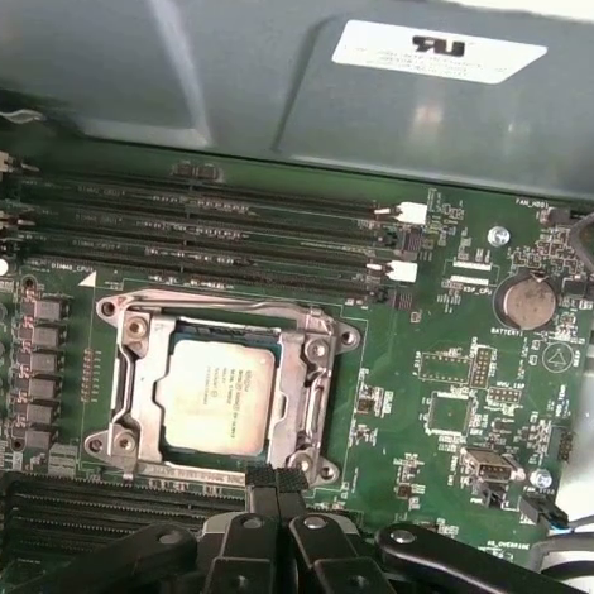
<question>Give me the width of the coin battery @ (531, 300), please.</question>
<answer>2.3 cm</answer>
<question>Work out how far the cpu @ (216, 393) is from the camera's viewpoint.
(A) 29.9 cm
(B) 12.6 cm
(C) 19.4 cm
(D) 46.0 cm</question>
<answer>(C)</answer>
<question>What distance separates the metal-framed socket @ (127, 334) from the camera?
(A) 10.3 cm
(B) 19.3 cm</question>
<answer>(B)</answer>
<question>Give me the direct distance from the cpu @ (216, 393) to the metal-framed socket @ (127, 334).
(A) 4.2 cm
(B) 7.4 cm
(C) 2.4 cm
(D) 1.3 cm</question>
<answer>(A)</answer>
